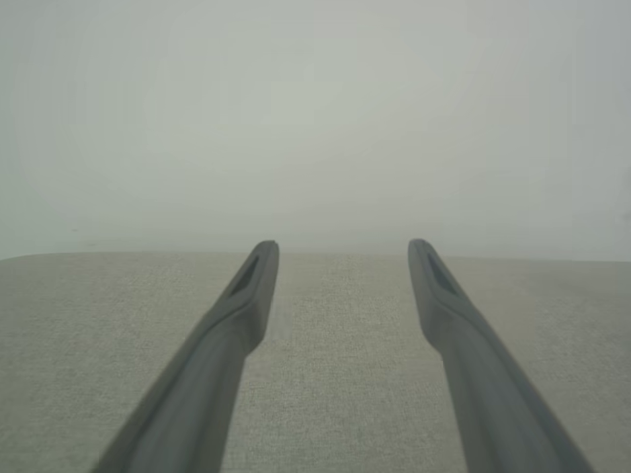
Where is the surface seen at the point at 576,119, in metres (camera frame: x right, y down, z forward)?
(0.488, -0.219, 0.546)

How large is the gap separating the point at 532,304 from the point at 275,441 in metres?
0.308

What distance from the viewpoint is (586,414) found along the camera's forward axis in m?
0.229

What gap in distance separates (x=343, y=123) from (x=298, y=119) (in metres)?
0.076

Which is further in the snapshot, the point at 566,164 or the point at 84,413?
the point at 566,164

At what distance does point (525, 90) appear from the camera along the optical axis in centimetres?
52.5

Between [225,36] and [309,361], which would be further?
[225,36]

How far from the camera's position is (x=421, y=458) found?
0.679 ft

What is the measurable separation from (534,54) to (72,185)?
0.819m

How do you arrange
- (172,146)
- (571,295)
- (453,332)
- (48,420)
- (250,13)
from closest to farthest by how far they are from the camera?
(453,332) < (48,420) < (571,295) < (250,13) < (172,146)

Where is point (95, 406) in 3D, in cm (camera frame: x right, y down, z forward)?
(-15.0, 11.6, 24.1)

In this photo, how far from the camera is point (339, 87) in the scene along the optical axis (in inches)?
20.61

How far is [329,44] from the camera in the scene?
1.628ft

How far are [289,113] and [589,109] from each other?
550 mm

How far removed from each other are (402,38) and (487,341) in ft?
1.808

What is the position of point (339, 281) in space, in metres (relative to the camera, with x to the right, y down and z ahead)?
(0.029, 0.052, 0.389)

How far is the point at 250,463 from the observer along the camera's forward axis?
0.207 m

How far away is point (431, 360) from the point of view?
276 mm

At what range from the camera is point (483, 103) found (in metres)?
0.534

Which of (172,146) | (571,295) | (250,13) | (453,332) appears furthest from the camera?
(172,146)

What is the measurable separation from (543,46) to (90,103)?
0.740 meters

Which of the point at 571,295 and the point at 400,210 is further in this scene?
the point at 400,210

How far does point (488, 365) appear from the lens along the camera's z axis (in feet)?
0.201
